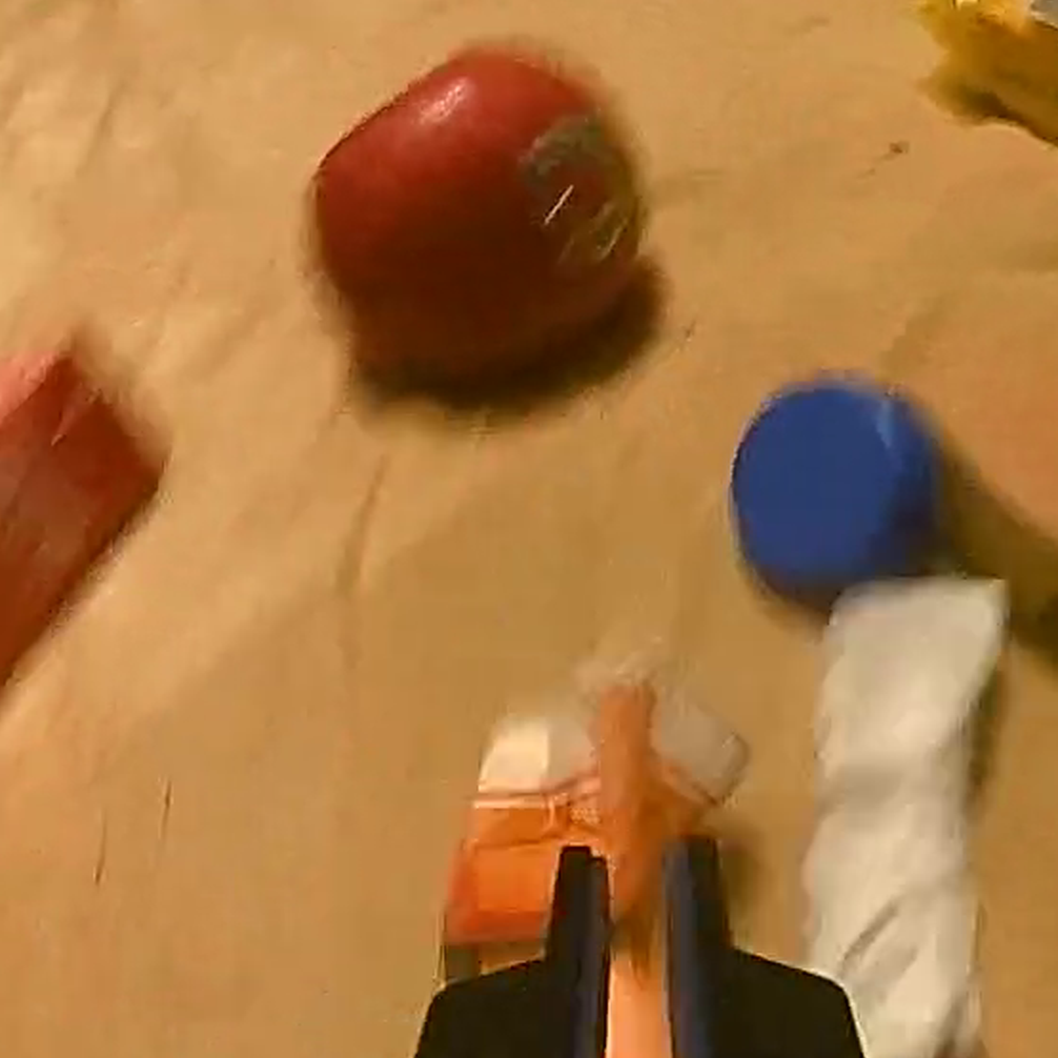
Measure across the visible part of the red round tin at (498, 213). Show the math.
Real span ~ 7.0 cm
Edge pixels: (324, 282), (635, 160)
Span in pixels = sqrt((635 - 324)**2 + (282 - 160)**2) = 334 px
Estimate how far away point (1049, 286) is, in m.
0.270
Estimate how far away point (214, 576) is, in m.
0.221
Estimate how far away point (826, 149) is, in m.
0.316
